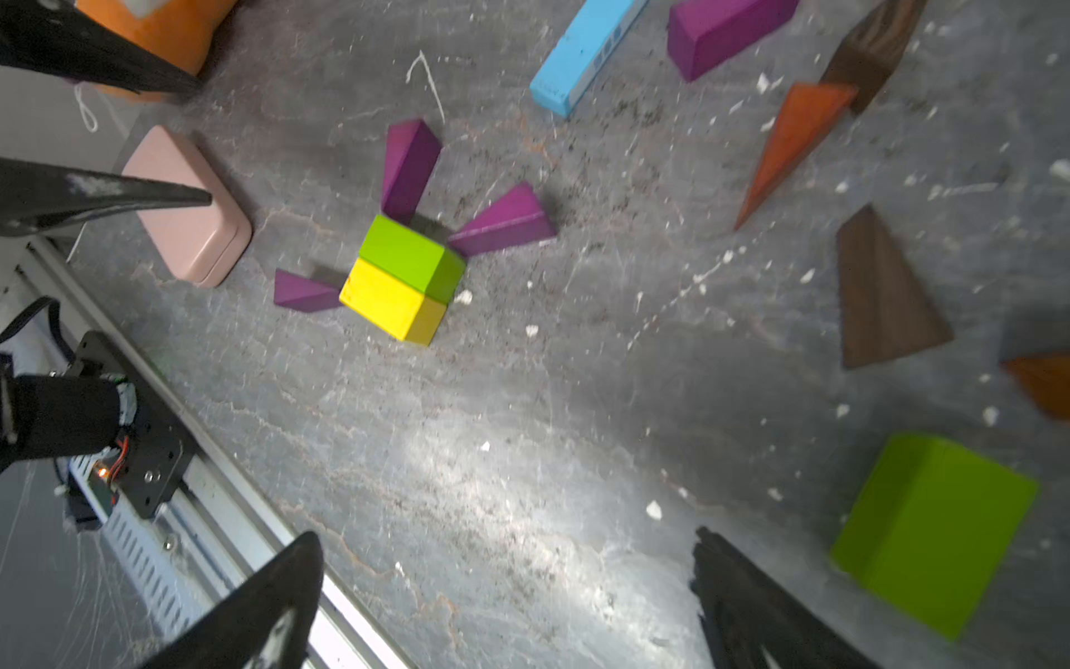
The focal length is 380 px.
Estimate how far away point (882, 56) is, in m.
0.165
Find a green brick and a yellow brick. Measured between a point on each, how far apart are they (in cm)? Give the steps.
Green brick: pixel (418, 261), depth ≈ 22.9 cm
Yellow brick: pixel (377, 296), depth ≈ 23.4 cm
Difference in the image plane ≈ 3.3 cm
Depth difference = 23.4 − 22.9 = 0.5 cm
Distance = √(difference in the image plane² + depth difference²) = √(3.3² + 0.5²) = 3.3 cm
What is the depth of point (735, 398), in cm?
18.9
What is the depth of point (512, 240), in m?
0.232
